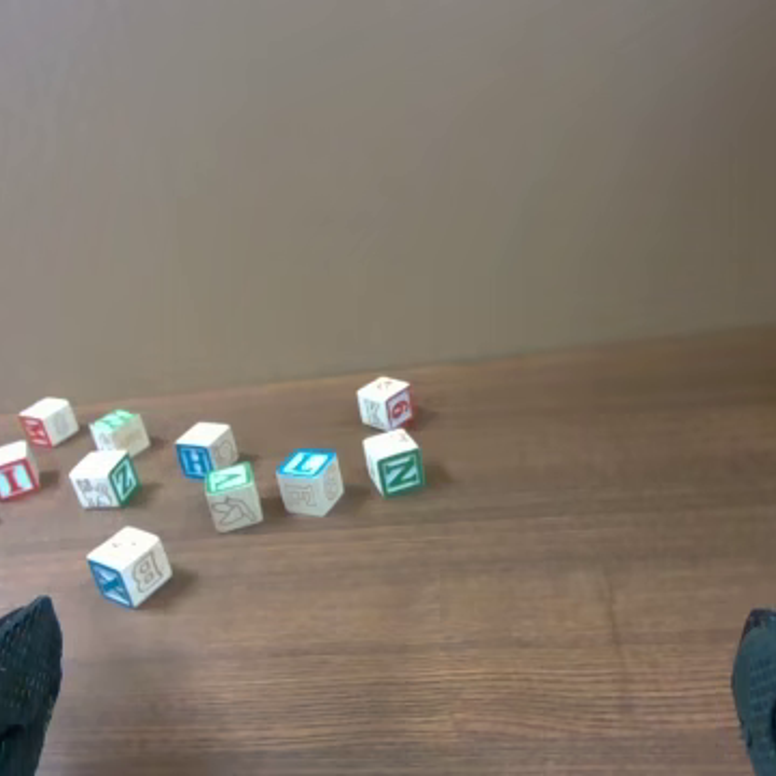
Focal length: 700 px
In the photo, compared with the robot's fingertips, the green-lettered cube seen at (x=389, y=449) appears higher.
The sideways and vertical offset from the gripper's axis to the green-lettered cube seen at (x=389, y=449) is 0.01m to the left and 0.15m down.
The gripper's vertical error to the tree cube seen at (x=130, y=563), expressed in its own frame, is 0.18m down.
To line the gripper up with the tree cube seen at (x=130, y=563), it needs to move 0.15m to the left.
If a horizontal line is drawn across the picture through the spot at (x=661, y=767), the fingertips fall above it.
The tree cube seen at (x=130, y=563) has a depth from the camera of 0.38m.
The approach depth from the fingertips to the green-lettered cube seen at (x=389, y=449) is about 0.32m.
